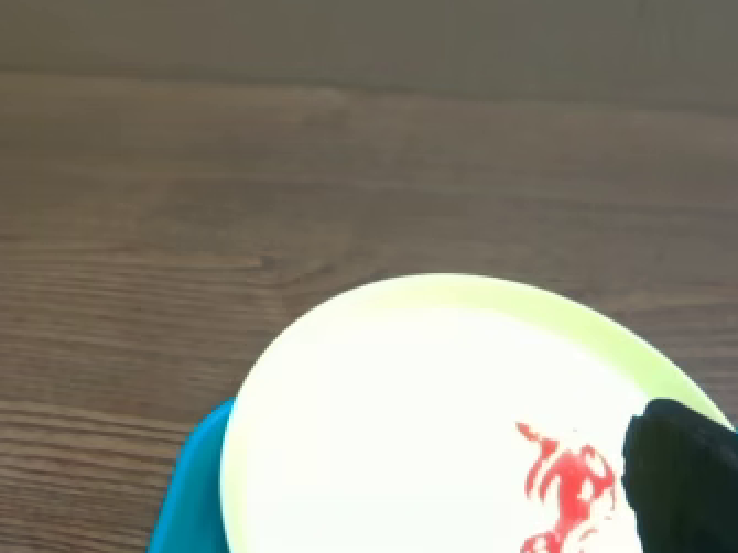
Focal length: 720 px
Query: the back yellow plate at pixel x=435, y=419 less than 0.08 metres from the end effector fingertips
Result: No
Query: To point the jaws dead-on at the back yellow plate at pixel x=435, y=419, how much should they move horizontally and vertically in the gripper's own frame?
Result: Right: 0.060 metres, then down: 0.139 metres
